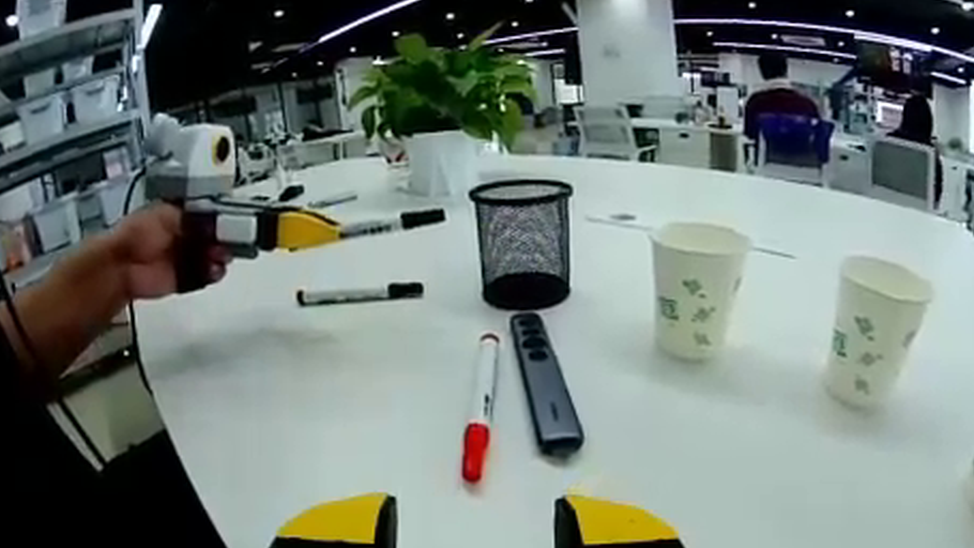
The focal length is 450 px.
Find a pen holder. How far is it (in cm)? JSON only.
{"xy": [523, 212], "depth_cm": 35.2}
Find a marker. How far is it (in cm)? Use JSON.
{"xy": [484, 377], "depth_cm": 27.8}
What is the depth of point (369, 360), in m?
0.33
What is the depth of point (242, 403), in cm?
29.0
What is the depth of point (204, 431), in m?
0.26
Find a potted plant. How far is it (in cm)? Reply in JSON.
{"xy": [437, 99], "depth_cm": 76.8}
